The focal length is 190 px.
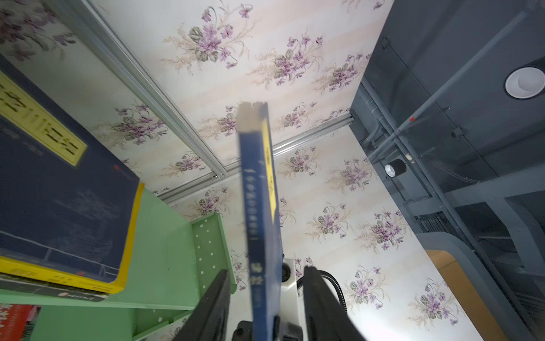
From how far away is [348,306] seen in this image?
0.61m

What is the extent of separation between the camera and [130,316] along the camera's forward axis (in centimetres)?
41.7

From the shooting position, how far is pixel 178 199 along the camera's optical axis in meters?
0.72

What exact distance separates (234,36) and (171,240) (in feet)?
1.32

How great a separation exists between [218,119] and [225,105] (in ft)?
0.16

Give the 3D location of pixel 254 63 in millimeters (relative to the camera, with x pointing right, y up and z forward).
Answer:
(-34, 218, 426)

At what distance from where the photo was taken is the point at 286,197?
2.372ft

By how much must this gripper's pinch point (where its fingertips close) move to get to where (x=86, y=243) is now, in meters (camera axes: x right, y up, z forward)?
(-0.177, -0.018, 0.089)

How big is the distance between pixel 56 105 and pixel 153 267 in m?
0.25

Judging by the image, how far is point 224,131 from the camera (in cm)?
57.4

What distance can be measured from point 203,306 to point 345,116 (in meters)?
0.82

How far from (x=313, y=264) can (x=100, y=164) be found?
24.95 inches

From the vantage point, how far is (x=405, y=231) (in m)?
0.67

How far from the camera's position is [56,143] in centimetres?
18.5

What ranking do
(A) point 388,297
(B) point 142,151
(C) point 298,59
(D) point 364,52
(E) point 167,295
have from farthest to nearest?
(A) point 388,297
(D) point 364,52
(B) point 142,151
(C) point 298,59
(E) point 167,295

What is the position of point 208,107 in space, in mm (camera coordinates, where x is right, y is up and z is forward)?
(-152, 141, 475)

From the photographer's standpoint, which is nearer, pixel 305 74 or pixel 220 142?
pixel 305 74

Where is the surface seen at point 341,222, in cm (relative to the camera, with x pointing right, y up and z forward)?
(26.0, -18.4, 68.9)

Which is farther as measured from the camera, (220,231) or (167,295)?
(220,231)

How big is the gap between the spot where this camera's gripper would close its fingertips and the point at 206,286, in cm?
42.9

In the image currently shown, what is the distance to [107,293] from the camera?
209 millimetres

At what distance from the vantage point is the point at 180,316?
41.2 centimetres

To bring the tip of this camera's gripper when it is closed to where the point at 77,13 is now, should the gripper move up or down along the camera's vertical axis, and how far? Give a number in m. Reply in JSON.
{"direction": "up", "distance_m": 0.196}

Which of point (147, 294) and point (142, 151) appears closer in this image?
point (147, 294)

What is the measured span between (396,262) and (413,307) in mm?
121

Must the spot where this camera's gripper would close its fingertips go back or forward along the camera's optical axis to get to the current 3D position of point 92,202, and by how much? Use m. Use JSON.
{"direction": "forward", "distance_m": 0.108}

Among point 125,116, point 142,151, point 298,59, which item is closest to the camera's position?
point 125,116
